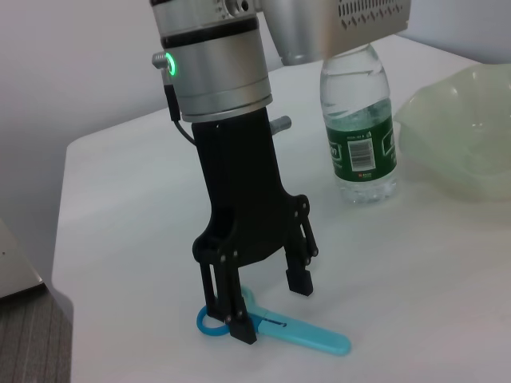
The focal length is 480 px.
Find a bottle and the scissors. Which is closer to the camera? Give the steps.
Bottle: pixel (355, 92), depth ≈ 40.4 cm
Scissors: pixel (274, 325), depth ≈ 35.7 cm
Comparison: 35.7 < 40.4
Answer: scissors
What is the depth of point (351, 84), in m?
0.403
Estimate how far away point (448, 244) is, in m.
0.394
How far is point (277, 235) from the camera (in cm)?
32.5
